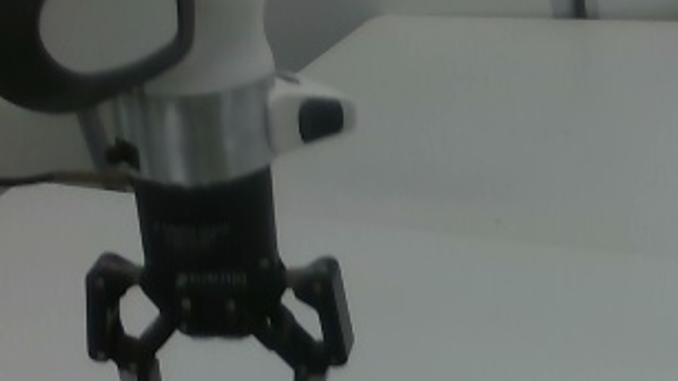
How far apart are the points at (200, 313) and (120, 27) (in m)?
0.203
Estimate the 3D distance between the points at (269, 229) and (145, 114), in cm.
9.9
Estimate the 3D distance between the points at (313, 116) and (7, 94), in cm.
18.1
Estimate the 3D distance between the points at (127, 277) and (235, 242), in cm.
8.4
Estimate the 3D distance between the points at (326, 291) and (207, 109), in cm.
12.8
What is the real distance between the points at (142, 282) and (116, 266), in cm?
2.0
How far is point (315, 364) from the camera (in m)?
0.783
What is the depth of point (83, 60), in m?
0.606
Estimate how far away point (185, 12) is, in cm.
64.3
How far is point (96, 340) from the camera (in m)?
0.782
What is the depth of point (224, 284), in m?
0.760
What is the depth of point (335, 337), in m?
0.768
